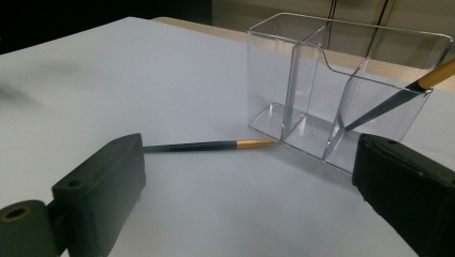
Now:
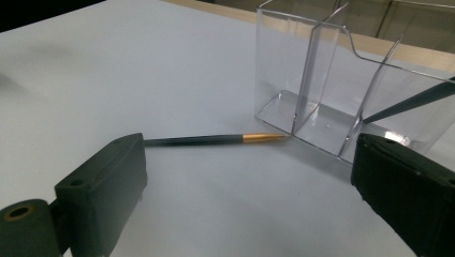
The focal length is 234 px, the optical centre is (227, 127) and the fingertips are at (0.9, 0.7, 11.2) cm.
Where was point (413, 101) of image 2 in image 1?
[380, 108]
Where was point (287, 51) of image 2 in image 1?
[274, 67]
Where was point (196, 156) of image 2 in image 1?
[193, 160]
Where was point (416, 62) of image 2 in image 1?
[389, 76]
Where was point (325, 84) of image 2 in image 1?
[310, 96]
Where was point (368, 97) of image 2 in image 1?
[346, 107]
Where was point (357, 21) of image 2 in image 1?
[347, 41]
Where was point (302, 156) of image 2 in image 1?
[291, 160]
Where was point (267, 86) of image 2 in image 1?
[259, 98]
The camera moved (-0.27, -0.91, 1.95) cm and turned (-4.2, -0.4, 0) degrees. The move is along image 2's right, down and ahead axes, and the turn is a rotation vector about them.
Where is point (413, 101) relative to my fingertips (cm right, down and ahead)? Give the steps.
In image 1: (380, 108)
Lens distortion: small
Without the rotation = (380, 108) rotated by (4.2, 0.4, 0) degrees = (384, 90)
Parallax in x = 384 - 413 = -29 px
Pixels from centre = 384 - 227 = 157 px
Depth = (focal length * move right - pixels from centre * move ahead) / parallax = (234 * (-0.27) - 157 * 1.95) / (-29) = (-63.18 - 306.15) / (-29) = -369.33 / (-29) = 12.7 cm
Right of the camera = (x - centre x) * depth / focal length = (413 - 227) * 12.7 / 234 = 10.1 cm
Down from the camera = (y - centre y) * depth / focal length = (101 - 127) * 12.7 / 234 = -1.4 cm
From the fingertips = (right, down, depth) - fingertips = (10.1, -1.4, 12.7) - (0.9, 0.7, 11.2) = (9.2, -2.1, 1.5) cm
Between the fingers? no
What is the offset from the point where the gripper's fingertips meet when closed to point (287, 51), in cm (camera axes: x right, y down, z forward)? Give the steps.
In image 1: (274, 67)
Lens distortion: small
Without the rotation = (274, 67) rotated by (4.2, 0.4, 0) degrees = (277, 48)
Parallax in x = 277 - 287 = -10 px
Pixels from centre = 277 - 227 = 50 px
Depth = (focal length * move right - pixels from centre * move ahead) / parallax = (234 * (-0.27) - 50 * 1.95) / (-10) = (-63.18 - 97.5) / (-10) = -160.68 / (-10) = 16.1 cm
Right of the camera = (x - centre x) * depth / focal length = (287 - 227) * 16.1 / 234 = 4.1 cm
Down from the camera = (y - centre y) * depth / focal length = (51 - 127) * 16.1 / 234 = -5.2 cm
From the fingertips = (right, down, depth) - fingertips = (4.1, -5.2, 16.1) - (0.9, 0.7, 11.2) = (3.2, -5.9, 4.9) cm
Between the fingers? no
